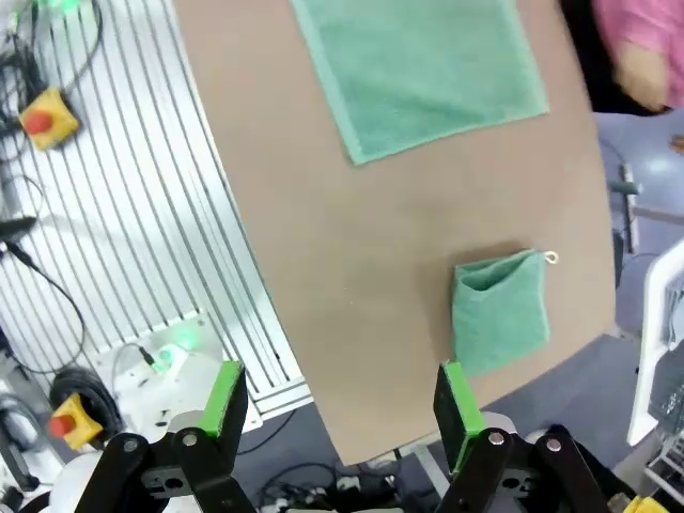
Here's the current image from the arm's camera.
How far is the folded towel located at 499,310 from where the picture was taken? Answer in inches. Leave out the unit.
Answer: 20.8
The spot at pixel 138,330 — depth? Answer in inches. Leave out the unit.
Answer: 23.1
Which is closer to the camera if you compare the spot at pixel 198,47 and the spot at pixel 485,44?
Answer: spot at pixel 198,47
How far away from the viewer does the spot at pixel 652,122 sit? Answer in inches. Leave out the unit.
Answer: 65.2
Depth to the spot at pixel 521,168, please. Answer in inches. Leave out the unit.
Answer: 20.6
